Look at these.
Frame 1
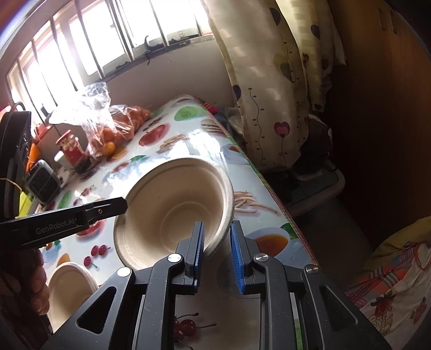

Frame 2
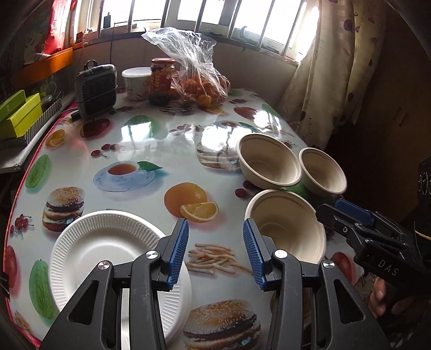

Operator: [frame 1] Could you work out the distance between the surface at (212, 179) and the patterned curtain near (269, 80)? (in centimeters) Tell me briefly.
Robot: Estimated: 31.2 cm.
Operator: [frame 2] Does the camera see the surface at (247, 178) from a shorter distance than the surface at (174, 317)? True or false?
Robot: false
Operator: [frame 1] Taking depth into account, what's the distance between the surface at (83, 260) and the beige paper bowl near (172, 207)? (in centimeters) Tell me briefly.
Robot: 19.4 cm or so.
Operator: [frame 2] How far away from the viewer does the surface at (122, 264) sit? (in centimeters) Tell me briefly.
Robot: Depth: 7.0 cm.
